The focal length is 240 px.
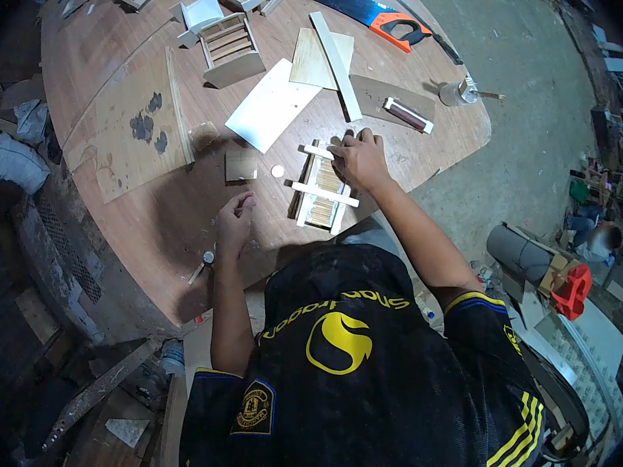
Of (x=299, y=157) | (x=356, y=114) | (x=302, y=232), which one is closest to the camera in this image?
(x=356, y=114)

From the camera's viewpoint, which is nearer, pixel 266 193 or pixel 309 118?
pixel 309 118

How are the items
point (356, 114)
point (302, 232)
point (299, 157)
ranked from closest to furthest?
point (356, 114) → point (299, 157) → point (302, 232)

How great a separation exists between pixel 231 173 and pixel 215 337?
373mm

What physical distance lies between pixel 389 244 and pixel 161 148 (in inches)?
26.28

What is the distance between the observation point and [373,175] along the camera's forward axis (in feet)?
1.374

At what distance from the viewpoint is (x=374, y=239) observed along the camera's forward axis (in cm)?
64.6

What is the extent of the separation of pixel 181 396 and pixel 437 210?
8.548 ft

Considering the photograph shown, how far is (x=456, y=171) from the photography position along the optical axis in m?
1.328

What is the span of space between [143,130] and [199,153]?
7.71 inches

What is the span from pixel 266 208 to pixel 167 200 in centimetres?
28.0

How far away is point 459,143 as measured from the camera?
548mm

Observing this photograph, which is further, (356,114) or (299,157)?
(299,157)

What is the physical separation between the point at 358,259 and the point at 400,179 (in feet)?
0.809

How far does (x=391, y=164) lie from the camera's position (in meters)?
0.562

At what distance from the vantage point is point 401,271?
1.813ft

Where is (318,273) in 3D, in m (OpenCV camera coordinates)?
(0.012, 0.074, 0.443)

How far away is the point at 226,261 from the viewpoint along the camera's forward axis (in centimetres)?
41.4

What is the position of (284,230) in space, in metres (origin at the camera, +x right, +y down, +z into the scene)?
(-0.069, -0.008, 0.601)

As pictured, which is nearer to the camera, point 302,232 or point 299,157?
point 299,157

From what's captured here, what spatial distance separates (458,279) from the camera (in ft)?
1.030

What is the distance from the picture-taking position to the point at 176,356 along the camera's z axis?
144.5 cm

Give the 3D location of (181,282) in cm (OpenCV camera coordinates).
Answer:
(-38.8, 14.4, 63.1)
